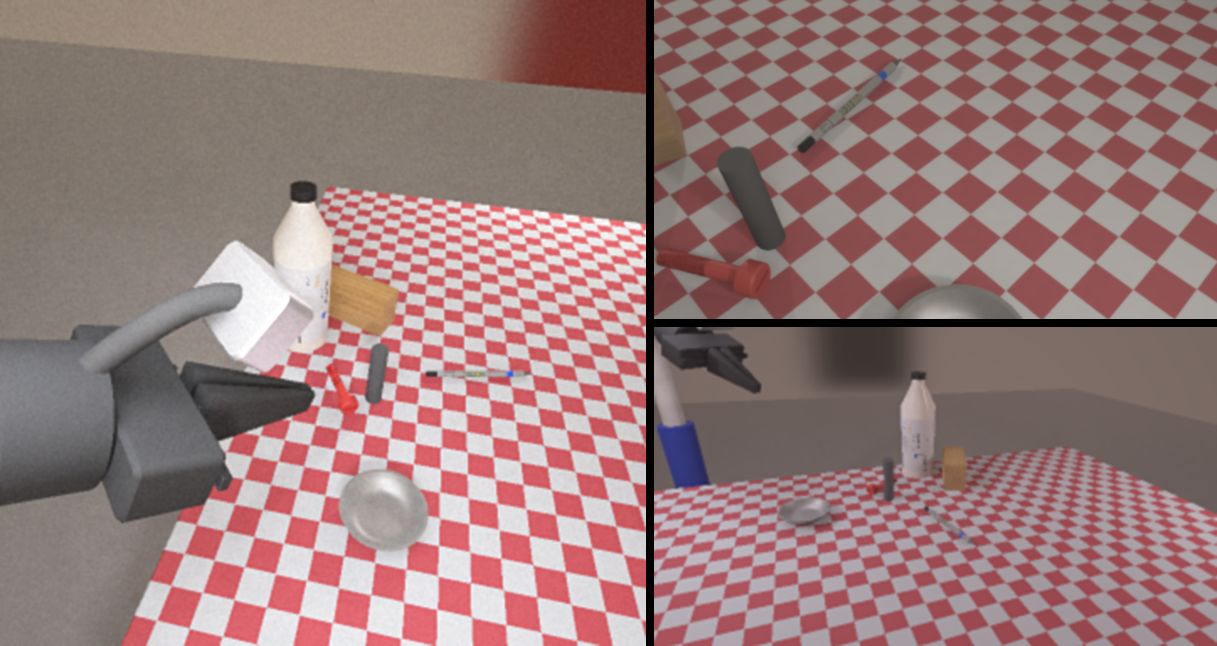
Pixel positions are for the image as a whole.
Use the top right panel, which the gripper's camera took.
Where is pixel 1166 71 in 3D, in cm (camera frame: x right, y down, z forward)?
(21.1, -8.1, 46.8)

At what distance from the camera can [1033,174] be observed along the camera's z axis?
38.7cm

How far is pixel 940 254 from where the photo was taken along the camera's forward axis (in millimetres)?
342

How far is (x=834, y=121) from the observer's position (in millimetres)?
424

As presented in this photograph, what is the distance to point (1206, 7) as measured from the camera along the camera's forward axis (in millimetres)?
539

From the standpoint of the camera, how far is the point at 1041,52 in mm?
491

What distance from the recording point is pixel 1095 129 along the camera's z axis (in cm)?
41.8

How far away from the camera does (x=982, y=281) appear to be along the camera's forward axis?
0.328 meters

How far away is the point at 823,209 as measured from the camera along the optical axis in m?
0.370

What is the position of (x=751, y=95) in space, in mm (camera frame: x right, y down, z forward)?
(-160, -56, 457)

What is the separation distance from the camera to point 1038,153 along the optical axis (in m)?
0.402
